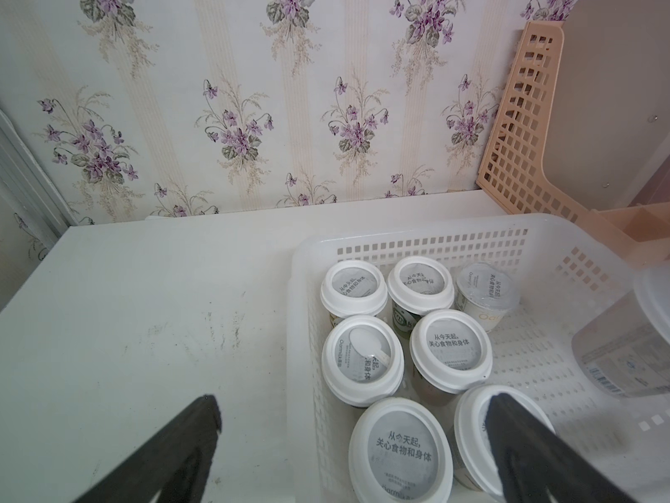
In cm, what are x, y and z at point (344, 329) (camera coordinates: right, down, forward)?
(0.9, 6.5, 25.5)

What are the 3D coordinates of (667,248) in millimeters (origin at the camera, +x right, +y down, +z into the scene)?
(443, -3, 342)

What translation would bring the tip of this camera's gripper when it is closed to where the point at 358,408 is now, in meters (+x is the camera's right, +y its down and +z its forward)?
(0.014, 0.076, 0.145)

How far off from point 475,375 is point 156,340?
0.354 meters

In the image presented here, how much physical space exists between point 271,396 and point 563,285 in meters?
0.365

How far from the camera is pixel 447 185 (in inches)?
24.36

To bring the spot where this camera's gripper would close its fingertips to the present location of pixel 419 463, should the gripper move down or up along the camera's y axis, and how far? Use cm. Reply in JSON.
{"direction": "down", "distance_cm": 8.5}

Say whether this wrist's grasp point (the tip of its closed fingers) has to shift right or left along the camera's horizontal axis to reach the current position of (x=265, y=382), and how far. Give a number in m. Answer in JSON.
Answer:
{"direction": "left", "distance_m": 0.081}

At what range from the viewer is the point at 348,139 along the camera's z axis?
53.2cm

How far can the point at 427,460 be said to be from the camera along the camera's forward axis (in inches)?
7.44

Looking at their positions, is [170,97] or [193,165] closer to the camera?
[170,97]

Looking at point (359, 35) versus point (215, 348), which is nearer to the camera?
point (215, 348)

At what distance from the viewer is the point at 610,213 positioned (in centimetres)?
37.2

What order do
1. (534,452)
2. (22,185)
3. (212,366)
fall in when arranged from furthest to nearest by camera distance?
(22,185) > (212,366) > (534,452)

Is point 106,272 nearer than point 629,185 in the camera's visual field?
No

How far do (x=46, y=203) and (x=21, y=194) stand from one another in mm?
31

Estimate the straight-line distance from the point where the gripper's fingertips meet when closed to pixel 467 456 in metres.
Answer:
0.146

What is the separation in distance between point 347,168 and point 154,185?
1.159 ft

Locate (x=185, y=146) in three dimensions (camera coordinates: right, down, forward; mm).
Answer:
(-254, -168, 501)

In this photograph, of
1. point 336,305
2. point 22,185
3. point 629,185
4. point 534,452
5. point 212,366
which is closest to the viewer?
point 534,452

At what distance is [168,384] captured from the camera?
0.317 metres

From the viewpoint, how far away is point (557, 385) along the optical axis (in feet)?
0.959

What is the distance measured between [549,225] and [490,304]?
13.9 centimetres

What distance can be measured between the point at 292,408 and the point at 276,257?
0.279 meters

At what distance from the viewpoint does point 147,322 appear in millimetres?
374

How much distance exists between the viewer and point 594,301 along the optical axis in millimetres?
296

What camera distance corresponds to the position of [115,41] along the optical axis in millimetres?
411
